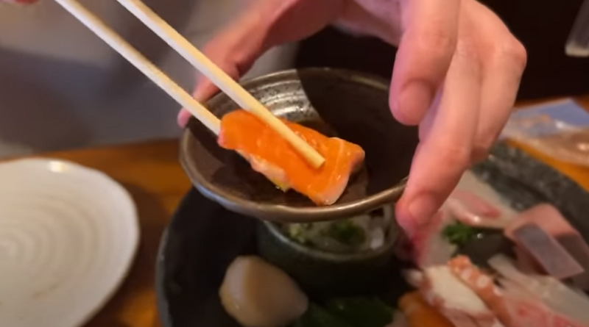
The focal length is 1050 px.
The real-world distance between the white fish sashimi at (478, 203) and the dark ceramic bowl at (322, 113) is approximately 120 mm.
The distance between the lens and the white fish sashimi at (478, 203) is 568 mm.
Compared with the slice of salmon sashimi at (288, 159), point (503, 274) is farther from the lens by 102 mm.
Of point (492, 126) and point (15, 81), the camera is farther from point (15, 81).
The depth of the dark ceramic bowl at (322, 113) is 500 mm.
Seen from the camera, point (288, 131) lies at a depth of 436 mm.
